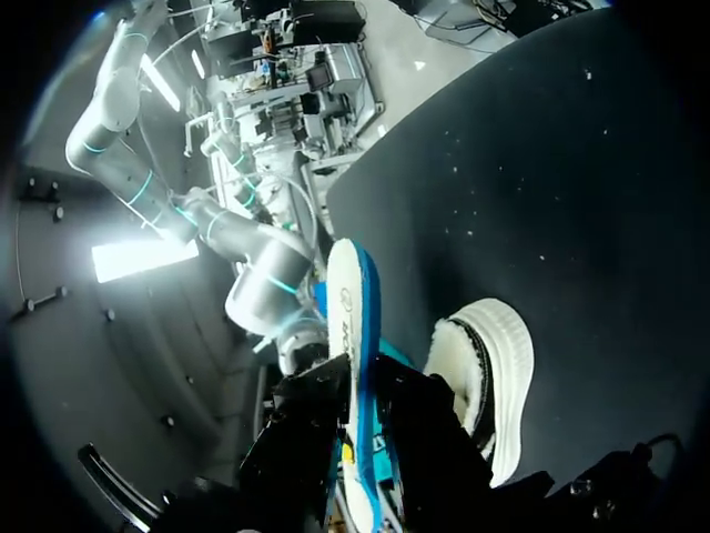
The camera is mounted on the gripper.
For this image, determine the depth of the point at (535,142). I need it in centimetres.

8.7

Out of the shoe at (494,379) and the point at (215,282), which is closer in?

shoe at (494,379)

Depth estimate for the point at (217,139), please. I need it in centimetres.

96.7

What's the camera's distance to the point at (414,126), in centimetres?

18.3

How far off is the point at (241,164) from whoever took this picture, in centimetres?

113.9

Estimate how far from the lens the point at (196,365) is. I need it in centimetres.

271.2

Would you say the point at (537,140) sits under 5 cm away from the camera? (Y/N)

N

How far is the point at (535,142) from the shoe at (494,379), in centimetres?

15.0

